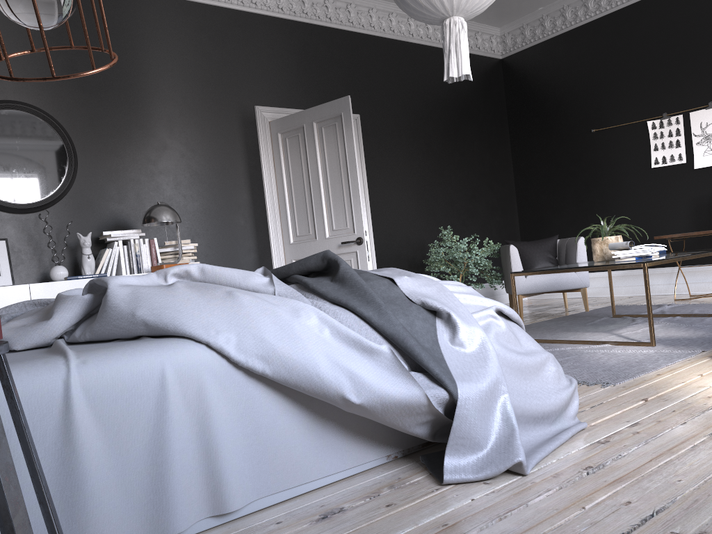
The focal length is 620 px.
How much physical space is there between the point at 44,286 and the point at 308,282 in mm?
3003

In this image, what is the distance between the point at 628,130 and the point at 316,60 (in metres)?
3.92

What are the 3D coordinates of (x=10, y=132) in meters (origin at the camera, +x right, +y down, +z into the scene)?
(-2.80, -1.19, 5.00)

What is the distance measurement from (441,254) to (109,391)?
5.86m

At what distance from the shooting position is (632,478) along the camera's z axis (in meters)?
1.89

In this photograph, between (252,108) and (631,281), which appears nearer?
(252,108)

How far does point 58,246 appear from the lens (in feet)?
17.1

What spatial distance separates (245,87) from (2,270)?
294 centimetres

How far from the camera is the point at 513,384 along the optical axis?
2310 mm

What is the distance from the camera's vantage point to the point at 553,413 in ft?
7.86

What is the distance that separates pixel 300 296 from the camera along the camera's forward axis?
2205 millimetres

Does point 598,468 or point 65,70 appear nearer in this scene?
point 598,468

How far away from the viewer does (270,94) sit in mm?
6553

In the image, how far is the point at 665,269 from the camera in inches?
292

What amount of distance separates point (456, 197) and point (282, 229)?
9.11 ft

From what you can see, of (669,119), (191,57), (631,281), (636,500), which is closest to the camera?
(636,500)

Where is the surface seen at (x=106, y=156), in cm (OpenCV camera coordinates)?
(-222, -109, 548)

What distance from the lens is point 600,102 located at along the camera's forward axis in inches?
309

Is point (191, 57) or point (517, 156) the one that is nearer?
point (191, 57)

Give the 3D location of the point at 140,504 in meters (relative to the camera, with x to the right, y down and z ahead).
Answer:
(-0.60, 0.63, 1.73)

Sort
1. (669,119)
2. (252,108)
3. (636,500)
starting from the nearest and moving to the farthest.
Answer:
(636,500)
(252,108)
(669,119)

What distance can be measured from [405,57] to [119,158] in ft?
13.0

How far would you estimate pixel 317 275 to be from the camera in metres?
2.56
